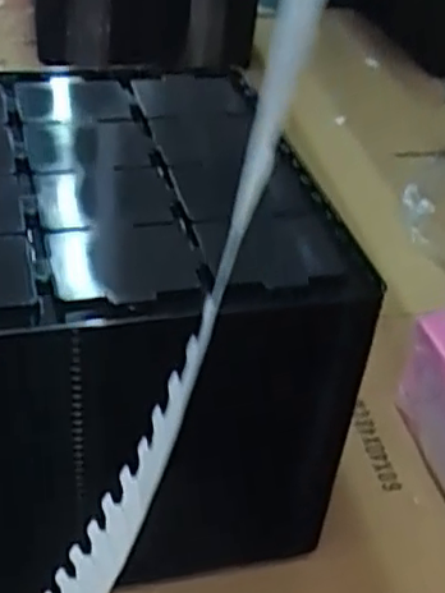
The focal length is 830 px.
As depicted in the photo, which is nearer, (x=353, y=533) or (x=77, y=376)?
(x=77, y=376)

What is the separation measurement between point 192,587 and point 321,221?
0.322 m

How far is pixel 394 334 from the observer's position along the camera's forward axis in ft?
3.333

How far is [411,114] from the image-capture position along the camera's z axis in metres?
1.481

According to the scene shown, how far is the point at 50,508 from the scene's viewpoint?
62.9 centimetres

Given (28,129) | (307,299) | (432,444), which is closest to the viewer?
(307,299)

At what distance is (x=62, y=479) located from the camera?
2.025ft

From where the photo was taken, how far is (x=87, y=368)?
1.790ft

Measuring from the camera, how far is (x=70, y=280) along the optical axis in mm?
547

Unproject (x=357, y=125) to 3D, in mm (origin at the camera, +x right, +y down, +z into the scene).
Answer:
(225, -283, 1409)

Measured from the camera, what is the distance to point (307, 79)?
4.585ft

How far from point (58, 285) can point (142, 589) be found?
285 mm

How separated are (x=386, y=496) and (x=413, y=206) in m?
0.540

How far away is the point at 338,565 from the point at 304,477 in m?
0.114

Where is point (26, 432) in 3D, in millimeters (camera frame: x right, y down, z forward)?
(-139, 97, 587)

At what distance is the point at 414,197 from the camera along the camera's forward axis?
1.221 m

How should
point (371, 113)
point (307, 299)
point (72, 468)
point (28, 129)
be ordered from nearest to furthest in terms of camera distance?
point (307, 299) < point (72, 468) < point (28, 129) < point (371, 113)

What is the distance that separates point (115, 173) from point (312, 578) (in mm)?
383

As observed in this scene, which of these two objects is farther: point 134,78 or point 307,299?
point 134,78

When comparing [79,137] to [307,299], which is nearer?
[307,299]

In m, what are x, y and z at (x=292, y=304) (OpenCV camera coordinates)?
(0.046, 0.006, 0.546)

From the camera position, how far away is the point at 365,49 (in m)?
1.593

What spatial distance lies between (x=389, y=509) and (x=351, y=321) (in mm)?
295
